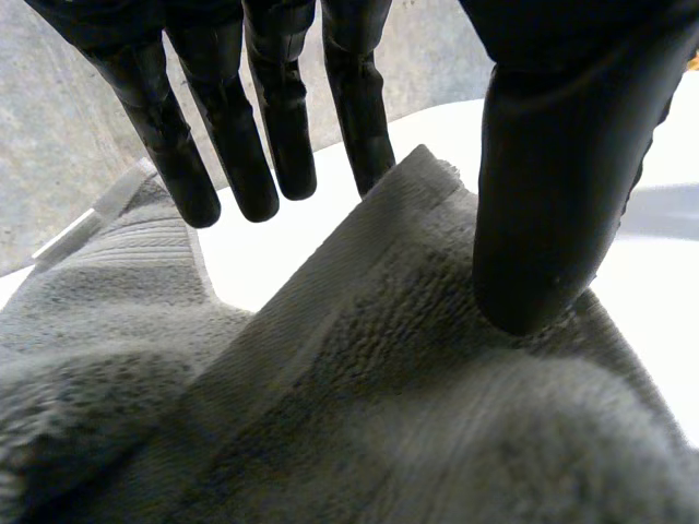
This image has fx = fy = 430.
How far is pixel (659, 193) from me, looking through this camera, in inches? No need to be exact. Roughly 15 inches
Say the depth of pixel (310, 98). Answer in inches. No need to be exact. Roughly 30 inches
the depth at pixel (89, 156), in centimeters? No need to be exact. Roughly 58 centimeters
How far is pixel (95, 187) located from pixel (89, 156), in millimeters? Roughly 41 millimeters
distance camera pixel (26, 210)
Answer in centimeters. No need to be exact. Roughly 55 centimeters
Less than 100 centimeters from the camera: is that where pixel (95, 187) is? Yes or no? Yes
